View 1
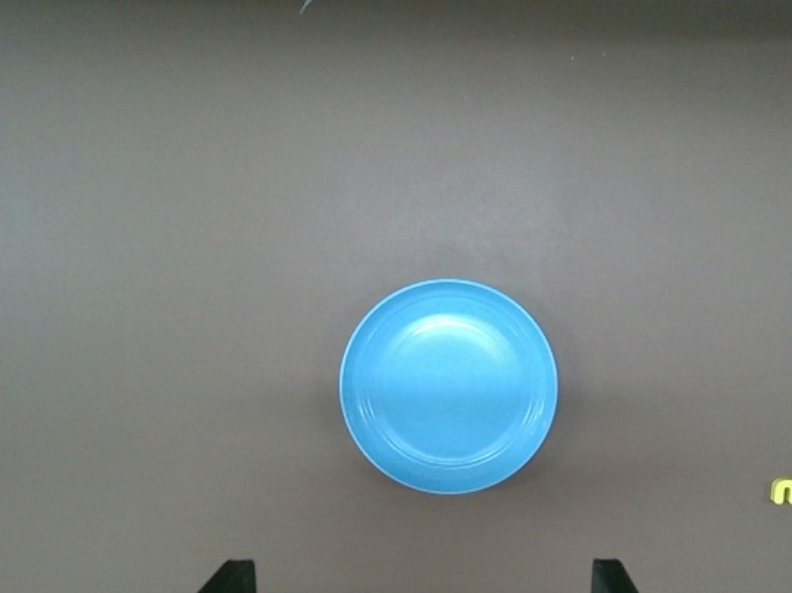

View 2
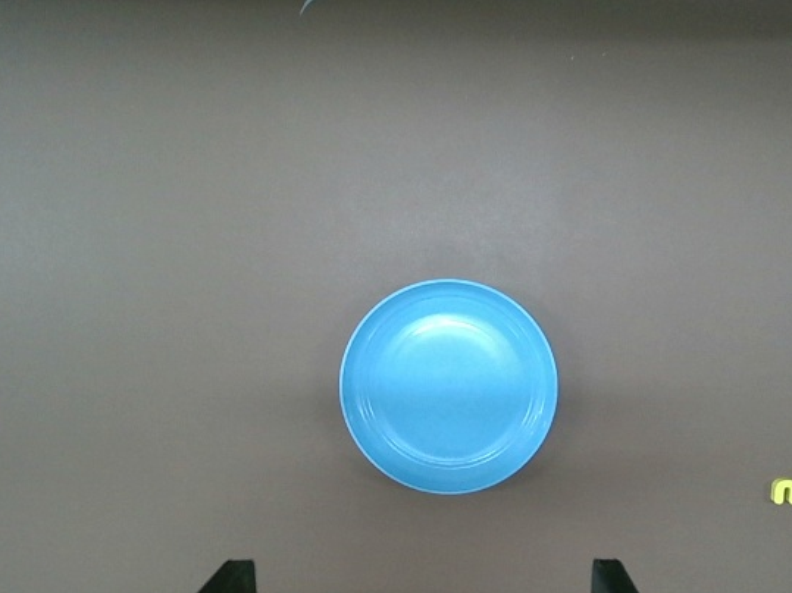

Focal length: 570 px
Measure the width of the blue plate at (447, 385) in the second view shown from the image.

The blue plate at (447, 385) in the second view shown: about 0.20 m.

